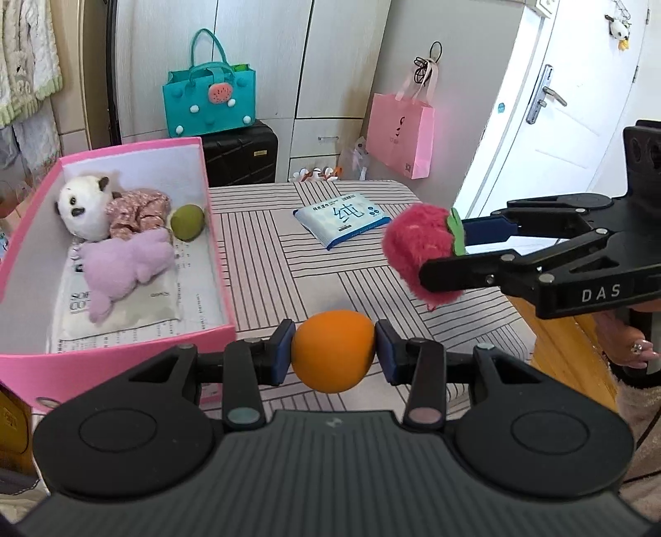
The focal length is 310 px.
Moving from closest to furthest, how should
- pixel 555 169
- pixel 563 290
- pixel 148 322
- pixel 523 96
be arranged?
pixel 563 290
pixel 148 322
pixel 523 96
pixel 555 169

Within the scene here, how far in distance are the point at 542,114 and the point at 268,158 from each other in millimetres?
958

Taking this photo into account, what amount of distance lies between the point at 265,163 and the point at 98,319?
88.1cm

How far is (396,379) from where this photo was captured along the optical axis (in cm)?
10.3

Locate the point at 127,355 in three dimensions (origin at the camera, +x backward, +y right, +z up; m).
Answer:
(-0.139, -0.116, -0.057)

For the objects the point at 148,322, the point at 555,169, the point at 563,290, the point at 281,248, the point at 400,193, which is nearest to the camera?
the point at 563,290

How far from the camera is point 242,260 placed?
13.93 inches

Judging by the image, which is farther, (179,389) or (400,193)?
(400,193)

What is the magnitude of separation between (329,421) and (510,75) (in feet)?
3.110

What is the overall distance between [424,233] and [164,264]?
0.239 m

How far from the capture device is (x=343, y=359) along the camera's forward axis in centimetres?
12.2

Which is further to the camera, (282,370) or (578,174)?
(578,174)

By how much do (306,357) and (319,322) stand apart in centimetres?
1.7

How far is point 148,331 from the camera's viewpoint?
9.93 inches

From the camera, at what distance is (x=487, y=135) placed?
78.7 centimetres

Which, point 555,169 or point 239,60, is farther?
point 555,169

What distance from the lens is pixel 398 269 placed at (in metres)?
0.177

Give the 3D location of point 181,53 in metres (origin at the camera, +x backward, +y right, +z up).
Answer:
(-0.783, -0.510, 0.678)

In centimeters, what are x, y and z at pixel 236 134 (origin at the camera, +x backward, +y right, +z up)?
(-92.9, -31.6, 39.7)

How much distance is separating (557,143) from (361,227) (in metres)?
1.011

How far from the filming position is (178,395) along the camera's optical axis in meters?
0.064

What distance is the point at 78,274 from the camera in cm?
25.3

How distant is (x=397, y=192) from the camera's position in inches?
21.79
